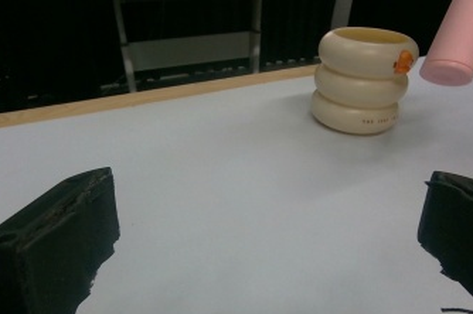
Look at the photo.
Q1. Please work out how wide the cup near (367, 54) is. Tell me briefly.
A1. About 0.098 m, judging by the image.

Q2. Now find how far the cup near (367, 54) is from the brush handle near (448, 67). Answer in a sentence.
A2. I get 0.113 m.

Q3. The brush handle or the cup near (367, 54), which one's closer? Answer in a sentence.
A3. It looks like the brush handle is nearer.

